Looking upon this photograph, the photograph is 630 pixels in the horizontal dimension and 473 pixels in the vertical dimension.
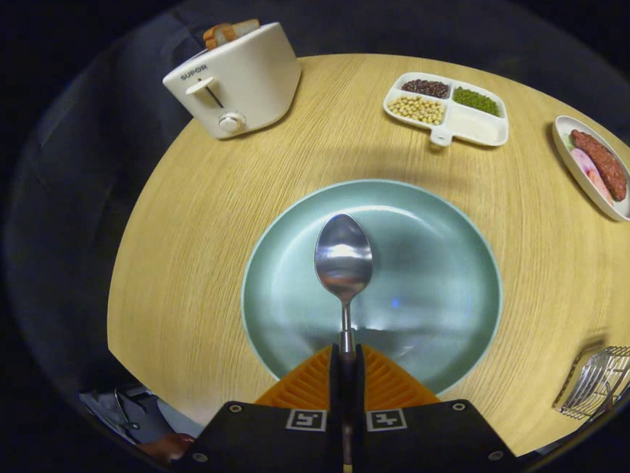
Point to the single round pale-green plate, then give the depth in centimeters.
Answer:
(444, 286), 17.4 centimeters

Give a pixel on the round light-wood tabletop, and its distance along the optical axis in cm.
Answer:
[204, 220], 27.8 cm

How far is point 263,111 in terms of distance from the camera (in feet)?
0.89

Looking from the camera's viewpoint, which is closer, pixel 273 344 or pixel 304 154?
pixel 273 344

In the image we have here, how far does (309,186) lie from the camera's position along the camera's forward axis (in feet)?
0.83

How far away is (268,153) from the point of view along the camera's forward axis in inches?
11.53

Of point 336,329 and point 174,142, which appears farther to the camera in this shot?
point 174,142

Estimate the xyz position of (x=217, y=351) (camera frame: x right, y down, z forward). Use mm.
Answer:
(-112, 140, 218)

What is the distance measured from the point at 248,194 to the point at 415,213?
0.19m

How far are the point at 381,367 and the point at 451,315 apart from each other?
3.92 inches

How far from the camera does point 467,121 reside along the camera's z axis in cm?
21.9

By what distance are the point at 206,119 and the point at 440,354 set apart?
40.3 centimetres

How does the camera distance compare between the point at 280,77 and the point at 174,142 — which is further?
the point at 174,142

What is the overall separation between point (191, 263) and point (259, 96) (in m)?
0.25

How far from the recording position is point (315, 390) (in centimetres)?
8.5

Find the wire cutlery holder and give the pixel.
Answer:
(603, 380)

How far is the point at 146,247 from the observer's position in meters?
0.30

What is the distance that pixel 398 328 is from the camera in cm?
17.5

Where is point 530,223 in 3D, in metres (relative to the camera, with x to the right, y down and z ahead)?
(0.222, -0.022, 0.172)

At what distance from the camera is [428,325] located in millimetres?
167
